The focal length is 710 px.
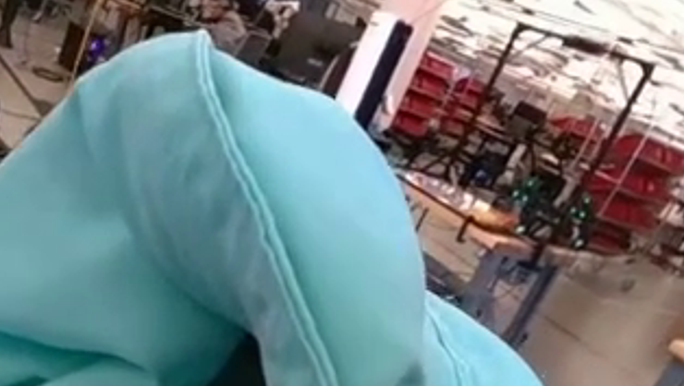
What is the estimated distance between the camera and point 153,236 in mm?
96

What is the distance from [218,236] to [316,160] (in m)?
0.018

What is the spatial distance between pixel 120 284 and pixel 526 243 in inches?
154.13

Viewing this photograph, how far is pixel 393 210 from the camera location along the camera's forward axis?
0.101 meters

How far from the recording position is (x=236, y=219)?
88 millimetres

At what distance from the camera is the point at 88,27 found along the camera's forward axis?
557.6cm

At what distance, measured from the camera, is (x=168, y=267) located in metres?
0.096

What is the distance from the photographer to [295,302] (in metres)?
0.083

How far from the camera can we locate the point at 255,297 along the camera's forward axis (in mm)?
85

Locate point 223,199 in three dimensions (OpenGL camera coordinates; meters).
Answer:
(-0.015, -0.001, -0.090)

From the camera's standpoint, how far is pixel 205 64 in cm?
9.8

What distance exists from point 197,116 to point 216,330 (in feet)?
0.097

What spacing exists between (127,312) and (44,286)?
0.048 feet

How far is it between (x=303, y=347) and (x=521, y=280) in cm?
424.2

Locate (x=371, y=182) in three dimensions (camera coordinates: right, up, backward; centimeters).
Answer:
(0.4, 0.1, -10.3)

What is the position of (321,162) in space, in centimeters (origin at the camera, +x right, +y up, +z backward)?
(-0.3, 0.4, -9.8)

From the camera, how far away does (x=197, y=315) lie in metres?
0.097

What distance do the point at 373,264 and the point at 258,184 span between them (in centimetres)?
1.8
